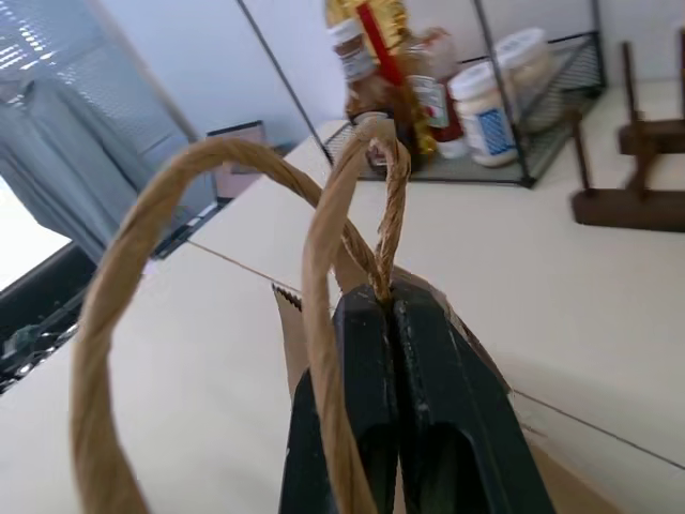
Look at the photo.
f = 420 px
lens-to-point (x=442, y=144) distance ... 50 cm
lens-to-point (x=147, y=227) distance ... 7 cm
lens-to-point (x=127, y=480) distance ... 6 cm
lens-to-point (x=347, y=148) distance ... 7 cm
lens-to-tan twine handle at (x=393, y=212) distance ... 9 cm
lens-to-point (x=460, y=142) distance ... 49 cm
distance from point (x=460, y=142) to the tan twine handle at (x=393, y=212) ... 44 cm
farther object (point (x=381, y=336) | point (x=659, y=467)) ... point (x=659, y=467)
